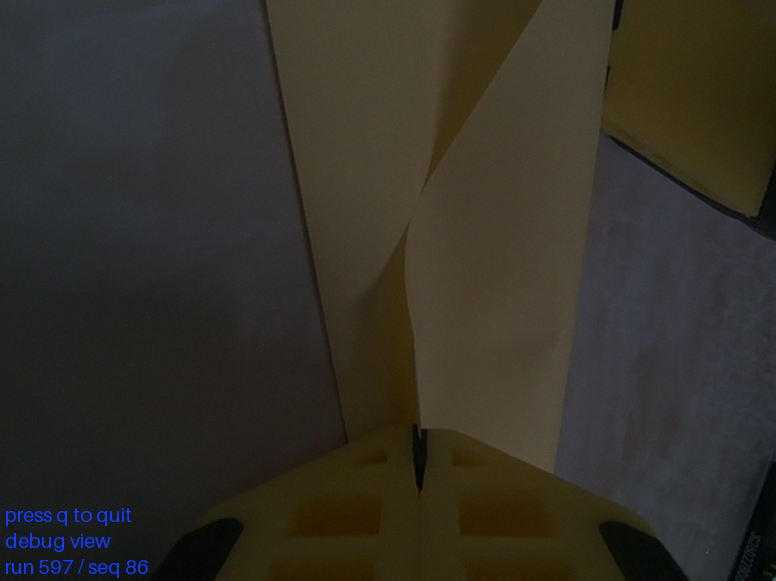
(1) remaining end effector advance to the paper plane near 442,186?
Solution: 2 centimetres
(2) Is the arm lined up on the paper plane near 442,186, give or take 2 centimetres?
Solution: no
